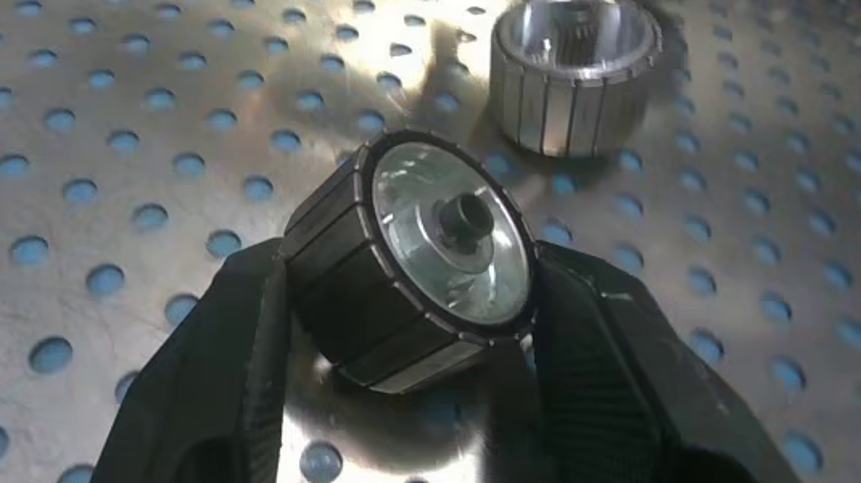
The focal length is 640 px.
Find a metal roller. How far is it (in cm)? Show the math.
Pixel: (591, 103)
Opposite edges: (490, 68), (656, 77)
Apparent span = √((656 - 490)² + (77 - 68)²) = 166 px
Physical span ≈ 3.6 cm
Distance from the camera = focal length × physical span / apparent span = 640 × 3.6 / 166 = 13.9 cm
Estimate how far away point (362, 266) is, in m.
0.09
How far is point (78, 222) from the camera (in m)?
0.12
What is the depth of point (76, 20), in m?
0.17
